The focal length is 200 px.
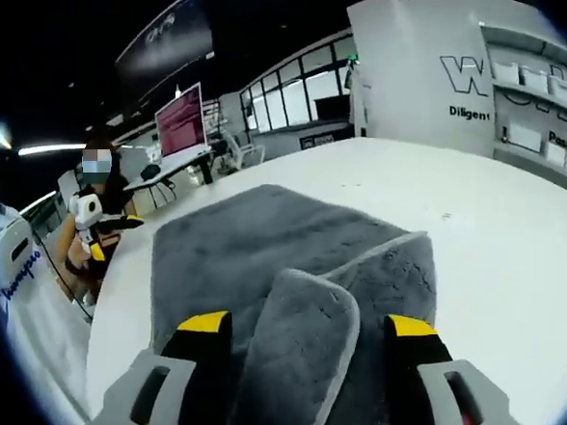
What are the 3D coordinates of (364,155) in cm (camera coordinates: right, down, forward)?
(27.5, -20.1, 65.1)

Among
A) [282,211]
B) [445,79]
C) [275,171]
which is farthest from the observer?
[445,79]

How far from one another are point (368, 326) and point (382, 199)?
0.262m

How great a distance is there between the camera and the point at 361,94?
207.9 centimetres

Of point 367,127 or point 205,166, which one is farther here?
point 367,127

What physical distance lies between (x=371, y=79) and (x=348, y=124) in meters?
0.723

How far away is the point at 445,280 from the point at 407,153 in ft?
1.944

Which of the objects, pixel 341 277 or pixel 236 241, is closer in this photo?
pixel 341 277

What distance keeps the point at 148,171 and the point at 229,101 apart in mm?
5833

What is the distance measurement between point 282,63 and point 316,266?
5531mm

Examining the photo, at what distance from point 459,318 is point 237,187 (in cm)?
60.3

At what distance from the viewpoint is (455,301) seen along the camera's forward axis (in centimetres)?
13.0

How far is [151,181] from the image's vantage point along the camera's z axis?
0.481m

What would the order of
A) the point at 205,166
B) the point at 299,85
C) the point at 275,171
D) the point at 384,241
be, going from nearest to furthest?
the point at 384,241
the point at 275,171
the point at 205,166
the point at 299,85

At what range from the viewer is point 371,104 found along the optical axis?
2167mm

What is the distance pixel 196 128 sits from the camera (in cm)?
62.9

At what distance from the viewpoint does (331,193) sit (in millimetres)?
413

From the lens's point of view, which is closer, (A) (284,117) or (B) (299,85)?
(B) (299,85)

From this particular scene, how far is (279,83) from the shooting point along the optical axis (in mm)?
4708

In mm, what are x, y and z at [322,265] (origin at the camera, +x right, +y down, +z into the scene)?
(44, 61, 226)

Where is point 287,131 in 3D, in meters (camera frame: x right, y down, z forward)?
(0.038, -1.000, 2.380)

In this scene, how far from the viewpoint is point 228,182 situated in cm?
68.8

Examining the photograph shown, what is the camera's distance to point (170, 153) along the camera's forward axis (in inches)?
29.72
